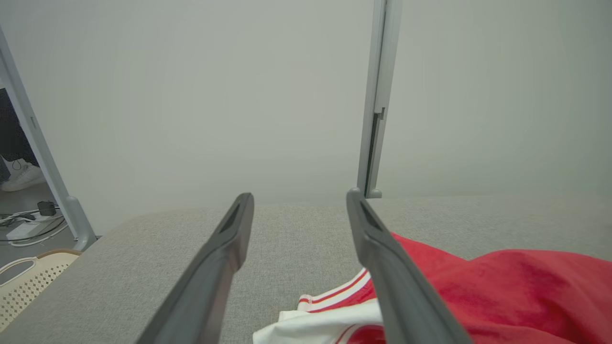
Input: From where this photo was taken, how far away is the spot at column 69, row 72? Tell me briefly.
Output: The depth is 58.8 centimeters.
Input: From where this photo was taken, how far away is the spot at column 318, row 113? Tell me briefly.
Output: The depth is 68.0 centimeters.
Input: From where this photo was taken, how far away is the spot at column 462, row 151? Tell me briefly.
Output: The depth is 73.0 centimeters.
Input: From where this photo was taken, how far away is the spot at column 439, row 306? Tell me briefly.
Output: The depth is 5.7 centimeters.
